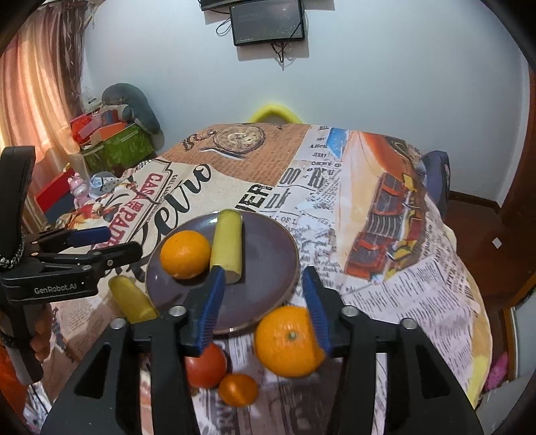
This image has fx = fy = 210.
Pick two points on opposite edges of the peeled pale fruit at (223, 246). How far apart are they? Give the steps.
Actual size ≈ 3.6 cm
Endpoints: (212, 246), (242, 246)
Size in the image = 242 − 212 = 30 px
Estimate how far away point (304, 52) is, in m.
0.841
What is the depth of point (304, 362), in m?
0.134
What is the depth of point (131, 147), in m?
1.230
